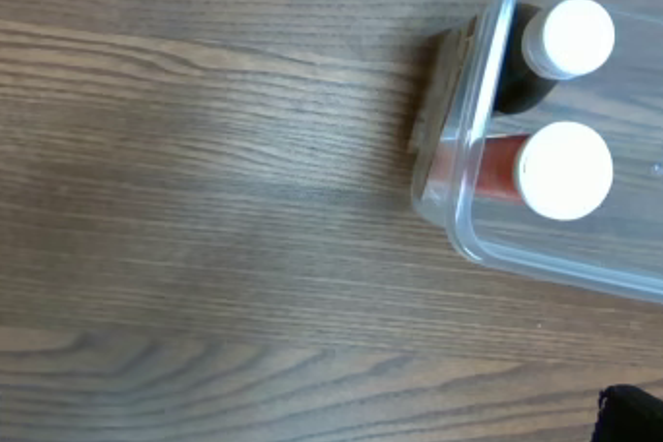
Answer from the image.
Does the white ribbed cap at (570, 30) have a width larger than 2 cm? (Y/N)
Answer:
Y.
